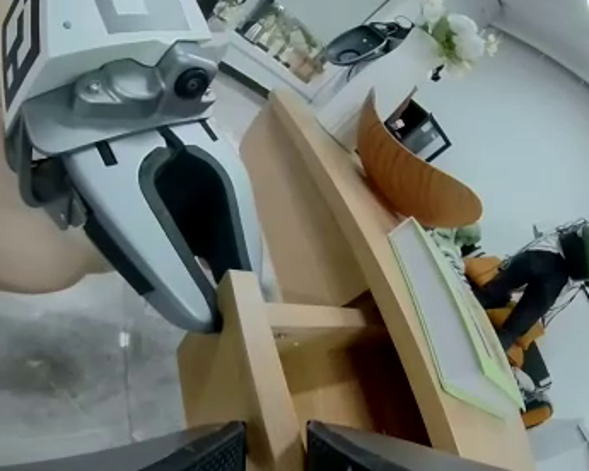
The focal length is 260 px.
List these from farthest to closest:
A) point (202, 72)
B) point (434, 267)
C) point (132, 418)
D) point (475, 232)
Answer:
point (475, 232) > point (132, 418) > point (434, 267) > point (202, 72)

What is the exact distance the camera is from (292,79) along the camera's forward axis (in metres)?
2.85

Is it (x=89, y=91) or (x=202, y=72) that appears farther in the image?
(x=202, y=72)

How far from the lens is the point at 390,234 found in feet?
0.84

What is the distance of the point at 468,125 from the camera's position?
257.7 centimetres

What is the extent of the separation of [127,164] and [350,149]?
42.4 cm

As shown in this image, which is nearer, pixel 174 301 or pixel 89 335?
pixel 174 301

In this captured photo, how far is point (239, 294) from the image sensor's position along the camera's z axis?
0.12m

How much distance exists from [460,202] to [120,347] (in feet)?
1.93

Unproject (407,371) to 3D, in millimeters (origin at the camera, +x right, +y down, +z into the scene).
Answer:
(76, 85, 146)

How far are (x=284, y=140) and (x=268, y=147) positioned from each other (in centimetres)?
3.9

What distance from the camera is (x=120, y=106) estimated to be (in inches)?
4.25

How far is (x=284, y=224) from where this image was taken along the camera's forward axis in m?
0.33

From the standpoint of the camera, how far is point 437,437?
11.6 centimetres

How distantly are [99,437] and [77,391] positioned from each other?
0.09 m

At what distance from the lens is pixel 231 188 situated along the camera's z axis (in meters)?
0.15

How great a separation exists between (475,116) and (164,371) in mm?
3476

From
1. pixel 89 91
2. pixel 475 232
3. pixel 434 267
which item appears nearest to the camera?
pixel 89 91

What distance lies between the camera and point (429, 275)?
0.20 metres

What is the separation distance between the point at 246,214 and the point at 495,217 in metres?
2.83

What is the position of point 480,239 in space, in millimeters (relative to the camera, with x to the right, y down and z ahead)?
(1667, -35, 2099)

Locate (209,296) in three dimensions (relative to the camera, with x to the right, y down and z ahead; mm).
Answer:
(-41, 28, 116)

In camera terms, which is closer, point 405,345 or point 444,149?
point 405,345
